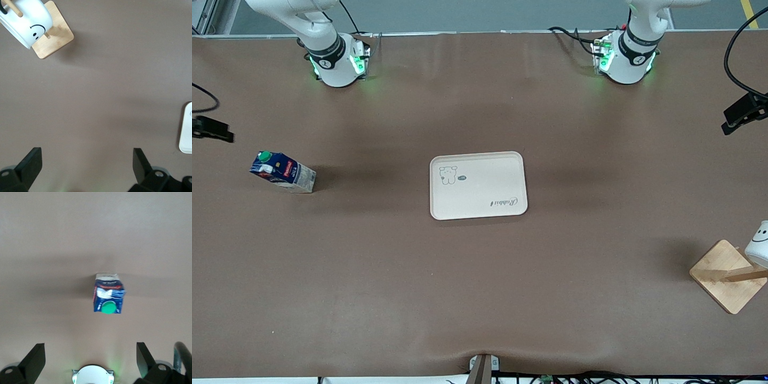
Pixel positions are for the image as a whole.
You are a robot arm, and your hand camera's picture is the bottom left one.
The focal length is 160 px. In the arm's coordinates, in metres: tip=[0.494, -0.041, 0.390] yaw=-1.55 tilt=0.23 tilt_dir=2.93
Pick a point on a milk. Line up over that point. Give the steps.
Milk: pixel (108, 298)
Where the gripper would land: (102, 268)
Offset right in the picture ~ 0.021 m
Offset up in the picture ~ -0.025 m
Picture right, in the arm's axes = (cos(yaw), sin(yaw)) = (cos(-1.55), sin(-1.55)) = (0.021, -1.000)
Picture up, in the arm's axes = (-sin(yaw), cos(yaw)) = (1.000, 0.021)
Move = offset right * picture right + offset up * picture up = 0.021 * (0.021, -1.000) + (-0.025) * (1.000, 0.021) = (-0.025, -0.022) m
Target = tip + move = (0.494, -0.041) + (-0.025, -0.022) = (0.469, -0.063) m
Length of the move = sqrt((-0.025)**2 + (-0.022)**2) = 0.033 m
Already lined up (within 0.02 m)? 0.033 >= 0.02, so no
